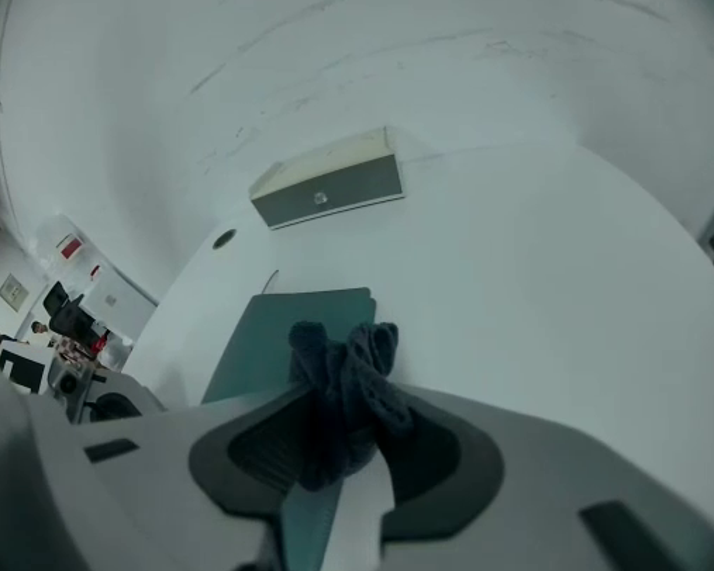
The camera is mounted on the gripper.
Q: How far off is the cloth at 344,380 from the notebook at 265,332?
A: They're about 5.2 in apart.
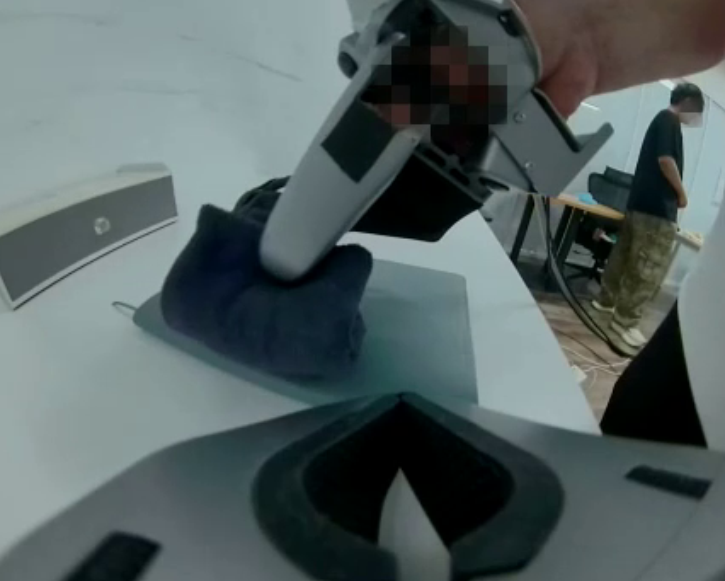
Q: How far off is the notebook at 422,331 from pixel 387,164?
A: They're about 4.3 in apart.
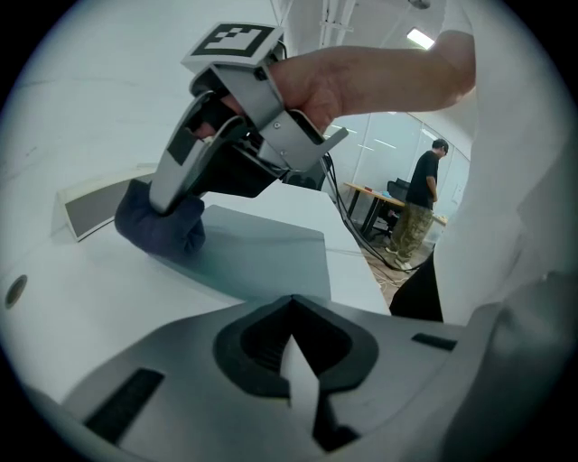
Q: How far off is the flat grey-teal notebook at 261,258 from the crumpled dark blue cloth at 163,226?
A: They're about 4.4 in apart.
